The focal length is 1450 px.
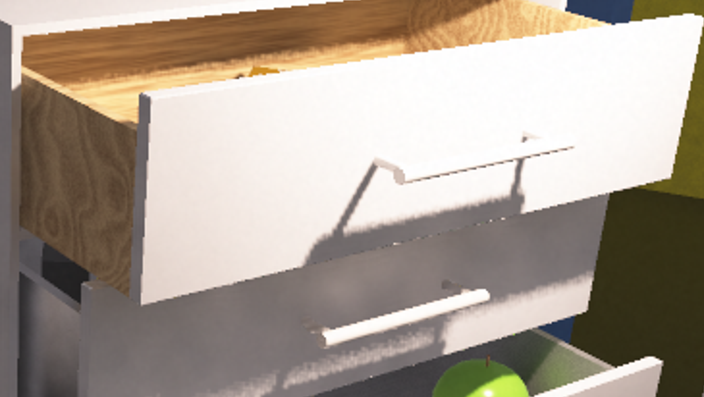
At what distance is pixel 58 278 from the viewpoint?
1124 millimetres

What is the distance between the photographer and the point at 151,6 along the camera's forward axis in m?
0.953

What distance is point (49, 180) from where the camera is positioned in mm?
894

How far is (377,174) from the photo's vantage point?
0.931 m

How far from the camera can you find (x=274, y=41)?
1.228m
